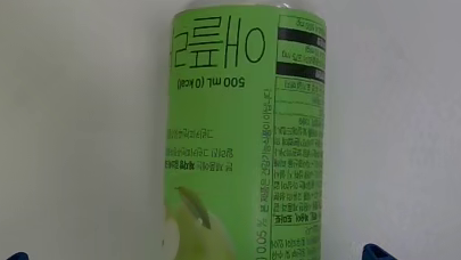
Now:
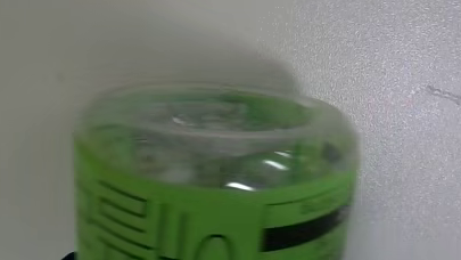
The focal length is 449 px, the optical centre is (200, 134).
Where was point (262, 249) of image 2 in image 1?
[279, 38]
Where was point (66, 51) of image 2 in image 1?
[151, 23]
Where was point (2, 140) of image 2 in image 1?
[105, 82]
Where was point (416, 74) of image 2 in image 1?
[360, 20]
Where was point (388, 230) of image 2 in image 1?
[360, 120]
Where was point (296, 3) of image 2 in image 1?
out of view
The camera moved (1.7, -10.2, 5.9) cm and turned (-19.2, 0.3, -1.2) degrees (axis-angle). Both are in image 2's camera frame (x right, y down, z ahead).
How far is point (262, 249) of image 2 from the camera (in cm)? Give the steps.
Same point in image 1: (279, 38)
Lens distortion: small
With the camera's turn undone = (279, 38) rotated by (19.2, -0.3, 1.2) degrees = (292, -136)
Disparity in y = -136 - 249 = -385 px
Pixels from centre = -136 - 134 = -270 px
Depth = (focal length * move down - pixels from centre * move ahead) / disparity = (449 * (-10.2) - (-270) * 5.9) / (-385) = (-4579.8 - (-1593)) / (-385) = -2986.8 / (-385) = 7.8 cm
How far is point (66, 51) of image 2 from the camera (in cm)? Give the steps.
Same point in image 1: (151, 23)
Lens distortion: small
With the camera's turn undone = (151, 23) rotated by (19.2, -0.3, 1.2) degrees = (145, -160)
Disparity in y = -160 - 51 = -211 px
Pixels from centre = -160 - 134 = -294 px
Depth = (focal length * move down - pixels from centre * move ahead) / disparity = (449 * (-10.2) - (-294) * 5.9) / (-211) = (-4579.8 - (-1734.6)) / (-211) = -2845.2 / (-211) = 13.5 cm
